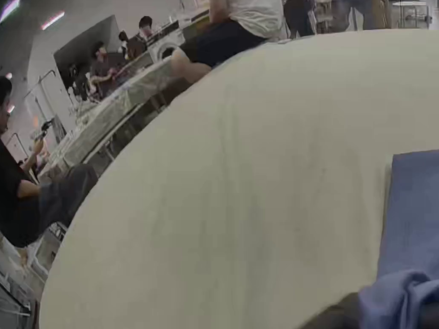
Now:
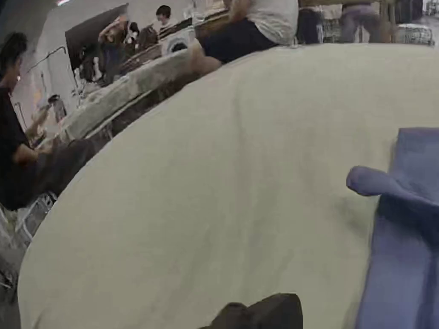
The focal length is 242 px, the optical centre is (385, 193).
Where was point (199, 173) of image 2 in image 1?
[191, 218]
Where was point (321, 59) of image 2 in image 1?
[309, 58]
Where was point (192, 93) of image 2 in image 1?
[182, 109]
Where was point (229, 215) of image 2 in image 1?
[224, 271]
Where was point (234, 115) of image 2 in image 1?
[220, 140]
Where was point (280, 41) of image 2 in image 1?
[268, 36]
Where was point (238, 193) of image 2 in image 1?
[230, 244]
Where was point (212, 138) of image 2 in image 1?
[201, 171]
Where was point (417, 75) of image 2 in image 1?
[412, 70]
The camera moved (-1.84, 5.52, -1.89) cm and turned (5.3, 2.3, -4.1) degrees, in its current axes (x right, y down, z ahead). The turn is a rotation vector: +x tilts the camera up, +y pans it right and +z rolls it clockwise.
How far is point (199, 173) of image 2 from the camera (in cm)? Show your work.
Same point in image 1: (191, 218)
Lens distortion: too large to triangulate
Estimated depth ≈ 22.8 cm
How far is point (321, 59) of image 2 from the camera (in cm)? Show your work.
Same point in image 1: (309, 58)
Lens distortion: too large to triangulate
Estimated depth ≈ 61.0 cm
